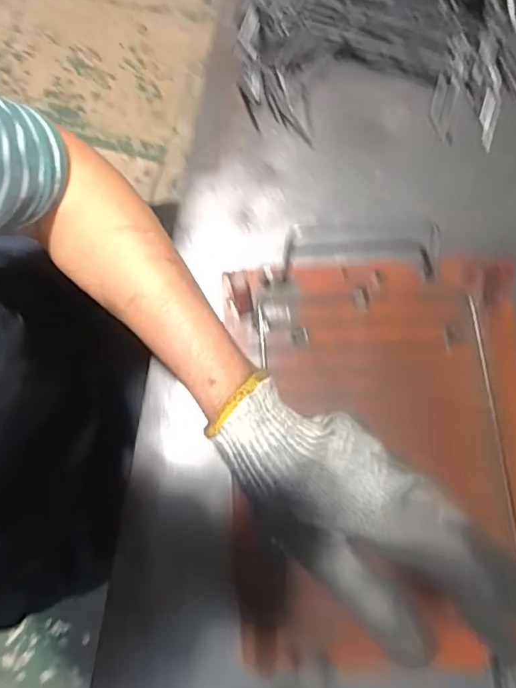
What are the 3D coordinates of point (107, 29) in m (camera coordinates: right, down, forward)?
(-0.406, -0.864, 1.190)

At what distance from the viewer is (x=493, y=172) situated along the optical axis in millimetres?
494

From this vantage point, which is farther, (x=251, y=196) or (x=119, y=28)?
(x=119, y=28)

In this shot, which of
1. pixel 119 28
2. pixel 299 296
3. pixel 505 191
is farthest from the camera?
pixel 119 28

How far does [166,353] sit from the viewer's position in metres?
0.295

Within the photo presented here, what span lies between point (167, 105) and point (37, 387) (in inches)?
43.01

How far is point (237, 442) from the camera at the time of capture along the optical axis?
28.4cm

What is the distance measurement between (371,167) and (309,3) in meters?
0.167

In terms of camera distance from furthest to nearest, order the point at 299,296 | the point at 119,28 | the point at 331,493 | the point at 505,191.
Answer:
the point at 119,28, the point at 505,191, the point at 299,296, the point at 331,493

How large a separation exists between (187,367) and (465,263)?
0.288m

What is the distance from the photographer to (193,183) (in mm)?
463

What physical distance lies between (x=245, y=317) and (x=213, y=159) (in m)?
0.166

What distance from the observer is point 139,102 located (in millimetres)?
1188

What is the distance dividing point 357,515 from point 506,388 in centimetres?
24.2

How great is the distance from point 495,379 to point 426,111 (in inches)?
9.99

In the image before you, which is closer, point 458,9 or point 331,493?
point 331,493

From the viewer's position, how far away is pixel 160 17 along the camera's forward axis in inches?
47.38

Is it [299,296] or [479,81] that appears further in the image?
[479,81]

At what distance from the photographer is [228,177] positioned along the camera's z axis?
46.5cm

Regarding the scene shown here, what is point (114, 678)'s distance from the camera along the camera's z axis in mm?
418

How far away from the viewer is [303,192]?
1.538 feet

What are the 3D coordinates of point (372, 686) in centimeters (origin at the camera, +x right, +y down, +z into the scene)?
(7.2, 23.3, 40.9)

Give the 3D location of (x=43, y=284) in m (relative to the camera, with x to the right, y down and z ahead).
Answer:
(-0.221, -0.063, 0.472)
